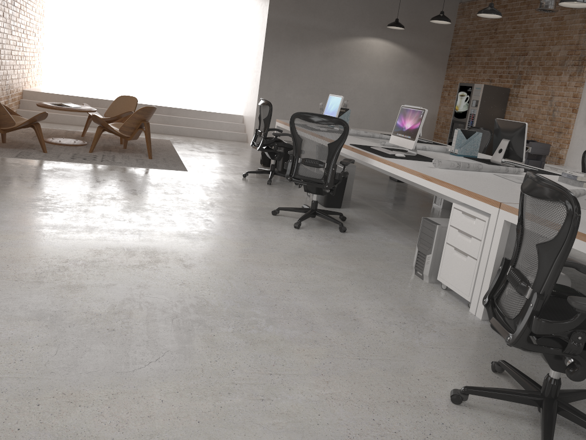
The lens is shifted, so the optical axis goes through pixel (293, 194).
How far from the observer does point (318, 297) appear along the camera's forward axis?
10.8ft

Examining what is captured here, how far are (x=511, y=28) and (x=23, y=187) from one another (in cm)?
875

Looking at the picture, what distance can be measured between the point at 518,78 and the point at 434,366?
8.11 meters

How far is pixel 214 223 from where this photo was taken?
4594 millimetres

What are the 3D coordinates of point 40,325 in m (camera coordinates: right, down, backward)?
(-1.23, 0.64, -2.47)

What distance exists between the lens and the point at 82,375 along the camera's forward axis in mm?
2130

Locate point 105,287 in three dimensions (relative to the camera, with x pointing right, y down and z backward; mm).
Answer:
(-1108, 547, -2986)

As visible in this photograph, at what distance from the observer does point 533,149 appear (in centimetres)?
843

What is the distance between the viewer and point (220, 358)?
2.40 metres

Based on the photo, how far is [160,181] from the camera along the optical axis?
598 cm

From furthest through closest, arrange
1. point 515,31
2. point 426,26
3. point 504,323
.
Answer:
point 426,26 > point 515,31 > point 504,323

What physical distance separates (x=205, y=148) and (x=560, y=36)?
6.35m

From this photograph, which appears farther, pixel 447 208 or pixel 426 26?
pixel 426 26

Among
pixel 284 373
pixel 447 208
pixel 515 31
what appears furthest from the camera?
pixel 515 31

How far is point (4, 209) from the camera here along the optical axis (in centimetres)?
414

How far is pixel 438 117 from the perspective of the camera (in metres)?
11.6

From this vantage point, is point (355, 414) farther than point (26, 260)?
No

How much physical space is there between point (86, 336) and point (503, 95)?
29.3 feet

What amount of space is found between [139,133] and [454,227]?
516 cm

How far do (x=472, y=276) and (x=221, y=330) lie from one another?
1.74m

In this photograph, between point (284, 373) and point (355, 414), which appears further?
point (284, 373)

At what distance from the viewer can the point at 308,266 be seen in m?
3.81

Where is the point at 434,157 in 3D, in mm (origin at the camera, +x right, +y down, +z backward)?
(1511, -395, -5408)
